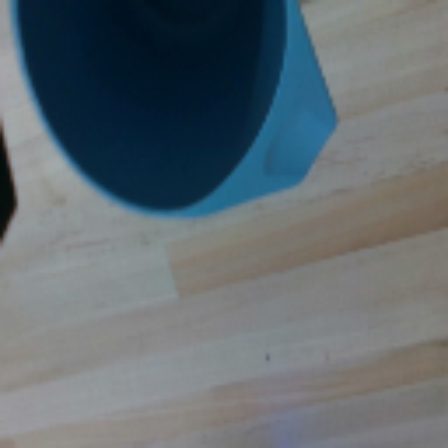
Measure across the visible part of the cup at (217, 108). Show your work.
True span ≈ 9.0 cm
Opposite edges: (40, 108), (330, 108)
Span in pixels = 330 - 40 = 290 px
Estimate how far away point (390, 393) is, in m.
0.33
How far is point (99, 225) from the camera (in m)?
0.27
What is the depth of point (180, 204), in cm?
13.9
